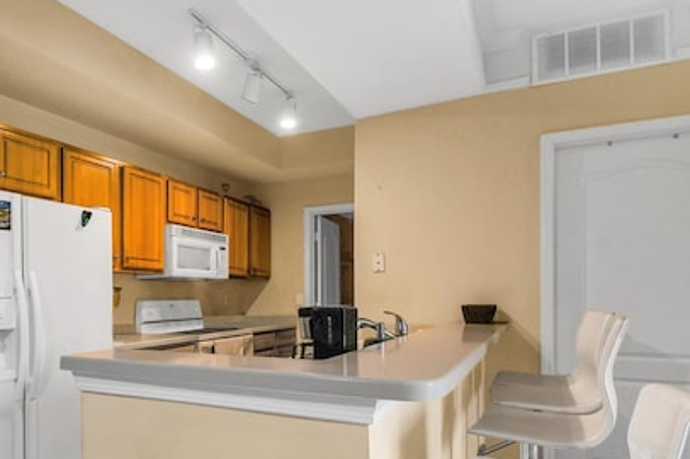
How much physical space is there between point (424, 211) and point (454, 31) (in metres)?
1.15

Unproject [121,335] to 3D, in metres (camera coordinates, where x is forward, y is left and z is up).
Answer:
(3.38, 1.61, -0.76)

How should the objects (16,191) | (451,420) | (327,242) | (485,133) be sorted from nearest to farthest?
1. (451,420)
2. (16,191)
3. (485,133)
4. (327,242)

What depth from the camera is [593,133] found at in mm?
2924

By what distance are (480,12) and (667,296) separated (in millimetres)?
1812

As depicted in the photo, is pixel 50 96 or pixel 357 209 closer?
pixel 50 96

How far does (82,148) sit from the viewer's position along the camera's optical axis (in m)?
3.26

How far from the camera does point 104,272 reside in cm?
257

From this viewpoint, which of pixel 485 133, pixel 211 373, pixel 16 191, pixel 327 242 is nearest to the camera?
pixel 211 373

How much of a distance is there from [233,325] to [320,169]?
1.70m

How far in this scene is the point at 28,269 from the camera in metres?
2.16

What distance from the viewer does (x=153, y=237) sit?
3533mm

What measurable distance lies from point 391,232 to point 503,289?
0.78 meters

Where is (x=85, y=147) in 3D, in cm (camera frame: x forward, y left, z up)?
(333, 179, 56)

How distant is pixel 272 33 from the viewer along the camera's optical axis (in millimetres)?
2307

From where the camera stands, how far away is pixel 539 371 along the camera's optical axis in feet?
9.39

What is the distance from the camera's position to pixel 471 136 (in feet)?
10.4

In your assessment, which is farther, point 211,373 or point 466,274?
point 466,274

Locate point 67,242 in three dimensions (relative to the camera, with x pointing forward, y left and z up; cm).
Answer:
(236, 138, -6)

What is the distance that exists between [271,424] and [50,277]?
1.71 m

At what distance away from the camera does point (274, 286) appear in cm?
491

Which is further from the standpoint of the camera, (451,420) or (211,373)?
(451,420)

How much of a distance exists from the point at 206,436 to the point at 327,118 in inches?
130
